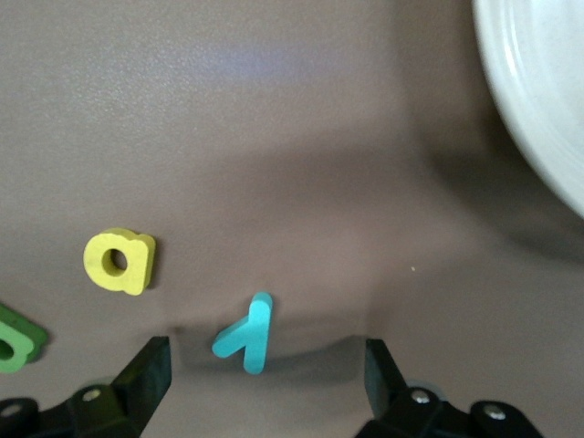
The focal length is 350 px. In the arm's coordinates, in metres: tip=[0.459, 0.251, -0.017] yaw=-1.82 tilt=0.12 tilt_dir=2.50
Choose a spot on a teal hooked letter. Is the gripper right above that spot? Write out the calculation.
Teal hooked letter: pixel (248, 333)
Where the gripper would land: (271, 348)
Gap right in the picture ≈ -0.007 m
Gap up in the picture ≈ 0.017 m
Picture right, in the arm's axes = (cos(yaw), sin(yaw)) = (cos(-1.82), sin(-1.82)) = (-0.247, -0.969)
Picture up, in the arm's axes = (-sin(yaw), cos(yaw)) = (0.969, -0.247)
Move = gap right · picture right + gap up · picture up = -0.007 · (-0.247, -0.969) + 0.017 · (0.969, -0.247) = (0.018, 0.003) m
Target = tip + move = (0.459, 0.251) + (0.018, 0.003) = (0.477, 0.254) m
Length of the move = √(0.018² + 0.003²) = 0.018 m
Lined up (within 0.02 m)? 0.018 < 0.02, so yes
